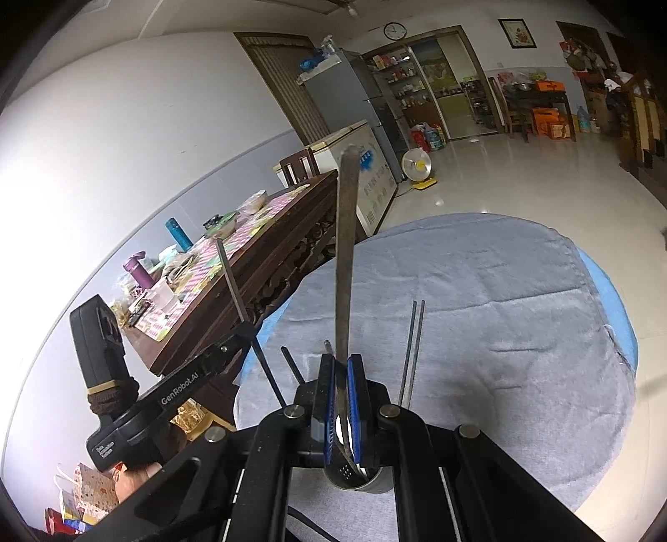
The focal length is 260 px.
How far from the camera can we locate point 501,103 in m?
2.668

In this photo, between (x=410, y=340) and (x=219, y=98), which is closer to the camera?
(x=410, y=340)

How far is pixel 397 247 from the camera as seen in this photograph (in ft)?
2.434

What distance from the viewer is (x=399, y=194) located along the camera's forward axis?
110.30 inches

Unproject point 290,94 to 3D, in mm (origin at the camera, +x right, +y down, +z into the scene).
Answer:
(-527, -2250, 2226)

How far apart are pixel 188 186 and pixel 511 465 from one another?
77.86 inches

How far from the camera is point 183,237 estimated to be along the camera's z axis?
115.2 centimetres

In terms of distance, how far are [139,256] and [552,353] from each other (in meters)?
1.368

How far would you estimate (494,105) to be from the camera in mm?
2834

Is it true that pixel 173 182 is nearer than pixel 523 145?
Yes

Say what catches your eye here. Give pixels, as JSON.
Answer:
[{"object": "holder", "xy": [354, 479]}, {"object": "darker metal utensil handle", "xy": [345, 259]}]

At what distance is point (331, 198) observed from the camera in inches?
44.54

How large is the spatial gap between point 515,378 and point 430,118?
470.6 centimetres

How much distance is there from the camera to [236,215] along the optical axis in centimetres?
102.6

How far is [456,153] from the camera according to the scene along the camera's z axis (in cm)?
313.8

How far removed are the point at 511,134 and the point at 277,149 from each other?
3818 millimetres

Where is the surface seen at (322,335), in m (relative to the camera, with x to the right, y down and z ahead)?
(-0.034, 0.101, 0.611)

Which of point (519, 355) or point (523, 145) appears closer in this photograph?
point (519, 355)
